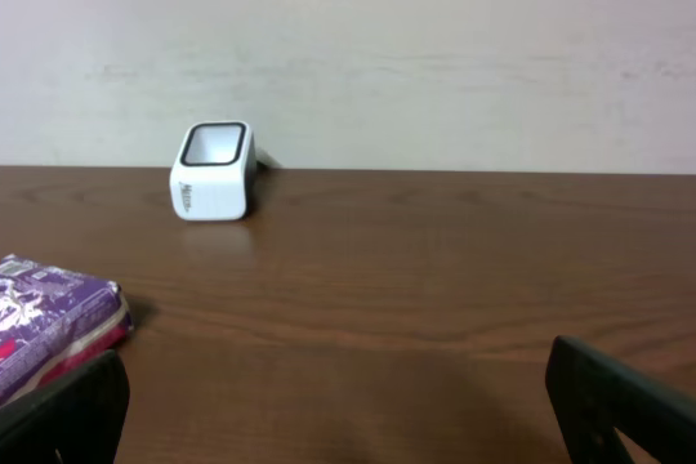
How much does the wrist need to advance for the fingertips to be even with the purple foil packet?
A) 15.7 centimeters B) 65.1 centimeters C) 32.0 centimeters
Answer: A
Give me the fingertip distance to the barcode seen at 12,268.
A) 9.8 centimeters B) 65.7 centimeters C) 18.5 centimeters D) 34.9 centimeters
Answer: D
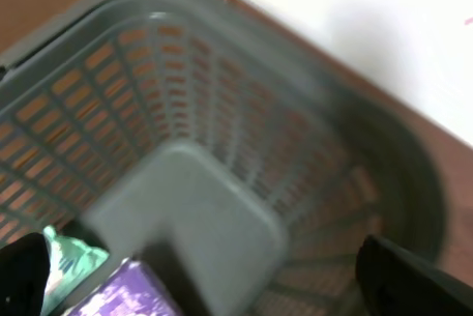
How much does the wrist need to advance for the fingertips to be even with the green wipes pack?
A) 4.5 centimeters B) 12.9 centimeters C) 21.8 centimeters D) 7.6 centimeters
Answer: C
Give me the fingertip distance to the purple packet.
A) 28.3 centimeters B) 61.1 centimeters C) 284.4 centimeters D) 131.8 centimeters
Answer: A
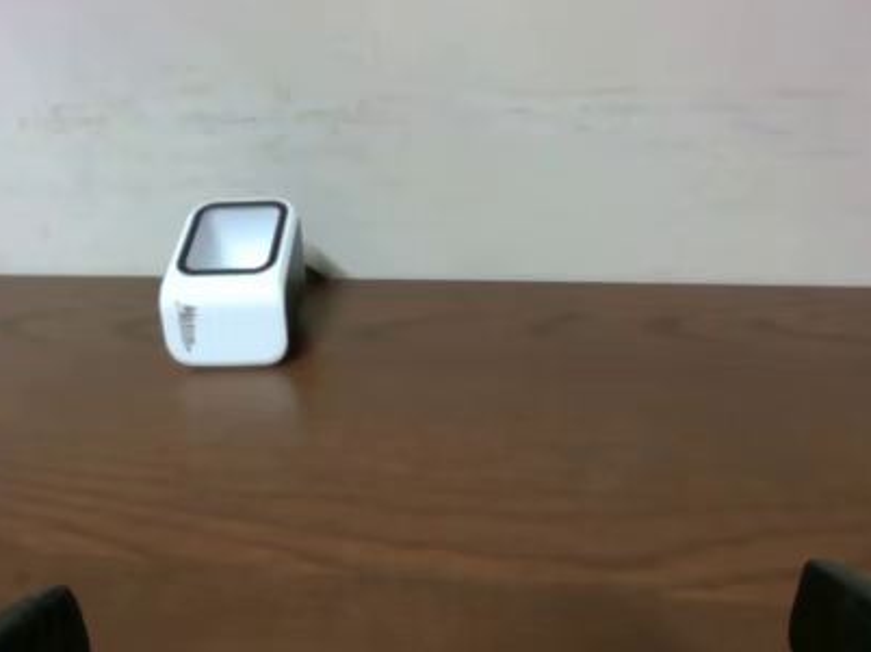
How much does the wrist need to advance for the fingertips to be even with the white scanner?
A) 9.9 centimeters B) 38.7 centimeters C) 24.6 centimeters D) 15.6 centimeters
Answer: B
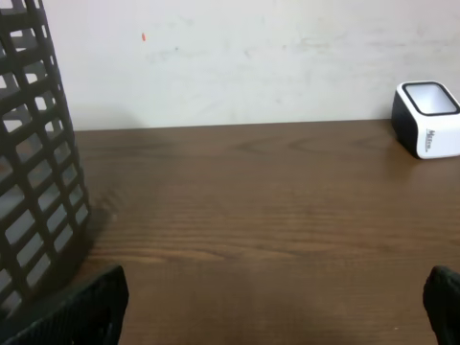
How much does the wrist need to advance for the fingertips to be even with the grey basket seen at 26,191?
A) 7.1 centimeters B) 22.1 centimeters C) 12.5 centimeters D) 39.1 centimeters
Answer: C
